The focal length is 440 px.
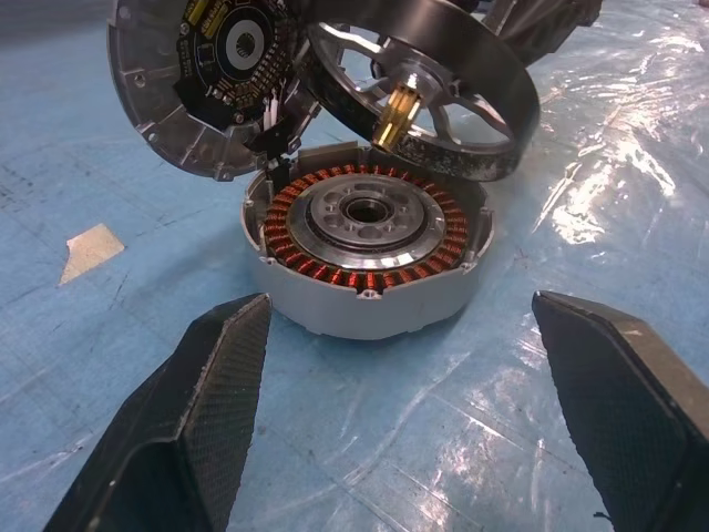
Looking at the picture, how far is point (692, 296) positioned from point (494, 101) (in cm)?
13.9

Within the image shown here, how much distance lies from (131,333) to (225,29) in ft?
0.371

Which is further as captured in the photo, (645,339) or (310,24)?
(310,24)

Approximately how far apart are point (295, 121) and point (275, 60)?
1.00 inches

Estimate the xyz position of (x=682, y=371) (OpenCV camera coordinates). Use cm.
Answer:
(5.0, 1.6, 6.6)

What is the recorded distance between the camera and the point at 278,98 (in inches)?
6.66

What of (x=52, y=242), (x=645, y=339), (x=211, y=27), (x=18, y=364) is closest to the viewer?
(x=645, y=339)

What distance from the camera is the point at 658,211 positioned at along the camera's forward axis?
0.777ft

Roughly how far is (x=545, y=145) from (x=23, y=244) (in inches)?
11.52

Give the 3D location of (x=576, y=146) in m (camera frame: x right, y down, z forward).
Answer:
(0.142, -0.079, 0.279)

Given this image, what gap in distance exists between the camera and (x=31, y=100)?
0.986ft

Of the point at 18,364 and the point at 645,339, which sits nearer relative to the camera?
the point at 645,339

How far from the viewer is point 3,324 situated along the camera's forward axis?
0.545 feet

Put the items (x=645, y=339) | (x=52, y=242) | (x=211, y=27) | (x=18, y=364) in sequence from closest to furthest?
(x=645, y=339), (x=211, y=27), (x=18, y=364), (x=52, y=242)

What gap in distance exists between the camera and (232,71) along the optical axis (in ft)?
0.489

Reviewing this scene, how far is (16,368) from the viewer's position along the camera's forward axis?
0.153 m

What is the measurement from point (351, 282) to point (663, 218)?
0.624 feet

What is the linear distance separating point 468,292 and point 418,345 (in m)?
0.027

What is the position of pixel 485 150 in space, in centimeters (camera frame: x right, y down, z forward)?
(4.4, -4.1, 14.8)

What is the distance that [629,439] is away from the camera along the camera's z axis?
69 millimetres

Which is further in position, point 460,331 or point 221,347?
point 460,331

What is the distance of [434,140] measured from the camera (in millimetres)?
147

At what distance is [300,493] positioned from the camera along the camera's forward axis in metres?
0.127
